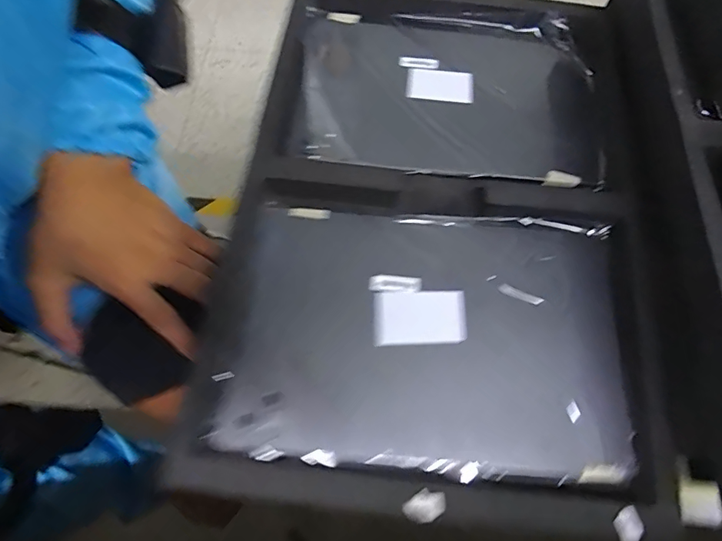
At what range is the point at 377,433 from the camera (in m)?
0.28

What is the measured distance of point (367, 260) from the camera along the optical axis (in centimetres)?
32.2

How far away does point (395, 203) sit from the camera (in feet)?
1.11

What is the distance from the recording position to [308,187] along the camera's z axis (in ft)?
1.10

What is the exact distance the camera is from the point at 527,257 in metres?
0.32

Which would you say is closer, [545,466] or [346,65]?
[545,466]

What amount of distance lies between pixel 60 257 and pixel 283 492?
22.8cm

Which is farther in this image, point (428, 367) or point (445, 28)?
point (445, 28)

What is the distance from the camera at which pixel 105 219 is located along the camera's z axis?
33.8cm

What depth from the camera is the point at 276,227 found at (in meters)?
0.33

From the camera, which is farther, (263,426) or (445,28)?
(445,28)

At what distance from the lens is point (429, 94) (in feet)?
1.23

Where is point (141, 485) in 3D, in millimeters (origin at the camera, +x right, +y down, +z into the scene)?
(-213, 210, 454)

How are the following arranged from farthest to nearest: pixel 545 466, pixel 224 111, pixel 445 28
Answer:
pixel 224 111 > pixel 445 28 > pixel 545 466

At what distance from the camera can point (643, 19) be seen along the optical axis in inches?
12.15

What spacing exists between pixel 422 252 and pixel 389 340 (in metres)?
0.07

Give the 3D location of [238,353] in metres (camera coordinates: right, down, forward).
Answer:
(-0.079, 0.054, 0.297)

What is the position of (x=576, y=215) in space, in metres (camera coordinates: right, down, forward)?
(0.159, -0.041, 0.321)

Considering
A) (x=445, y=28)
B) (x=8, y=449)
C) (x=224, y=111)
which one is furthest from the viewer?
(x=224, y=111)

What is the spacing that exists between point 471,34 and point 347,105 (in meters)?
0.15

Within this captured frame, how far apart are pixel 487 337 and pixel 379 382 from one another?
78 millimetres
